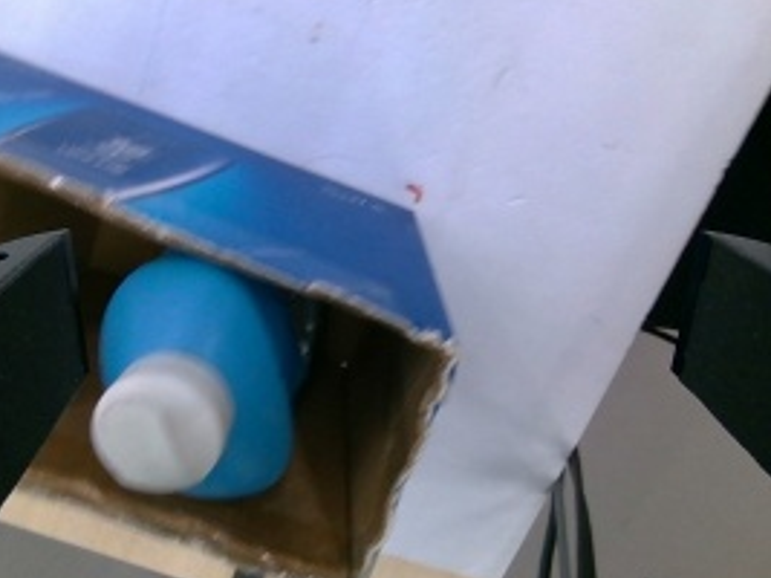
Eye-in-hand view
How broad is the blue bottle near 203,371, in mm? Roughly is fine. Say it as you would aloud.
fifty-five millimetres

the white cap near 163,420, width
Give it in mm. Roughly is fine. Say it as you would aloud.
thirty-four millimetres

At what distance from the camera does the white cap near 163,420 appear, in mm? Roughly is fine. Say it as you would aloud.
one hundred forty-five millimetres

Guess how far the blue bottle near 203,371 is from the lens. Give it in mm. Roughly is fine. Say it as you would aloud.
one hundred sixty millimetres

